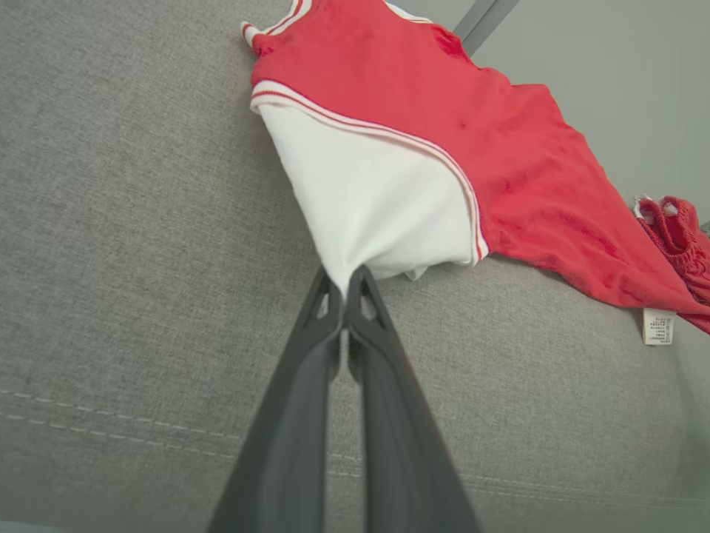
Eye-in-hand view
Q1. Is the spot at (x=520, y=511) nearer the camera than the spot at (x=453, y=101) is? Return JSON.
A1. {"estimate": true}

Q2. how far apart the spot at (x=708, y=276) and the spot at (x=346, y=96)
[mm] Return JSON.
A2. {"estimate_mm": 416}

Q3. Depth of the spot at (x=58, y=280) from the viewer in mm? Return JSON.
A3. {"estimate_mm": 111}

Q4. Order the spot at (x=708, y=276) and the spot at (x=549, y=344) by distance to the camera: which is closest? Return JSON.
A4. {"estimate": "spot at (x=549, y=344)"}

